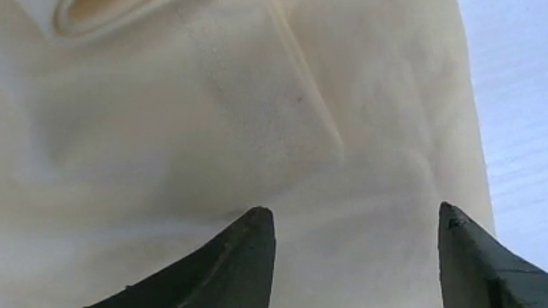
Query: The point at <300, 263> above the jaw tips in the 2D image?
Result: No.
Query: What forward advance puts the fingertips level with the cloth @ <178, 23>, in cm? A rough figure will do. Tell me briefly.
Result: Close to 3 cm.
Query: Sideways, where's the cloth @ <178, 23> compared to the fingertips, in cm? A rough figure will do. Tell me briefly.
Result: About 5 cm left.
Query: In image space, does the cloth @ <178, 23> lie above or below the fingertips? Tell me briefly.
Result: The cloth @ <178, 23> appears above the fingertips in the picture.
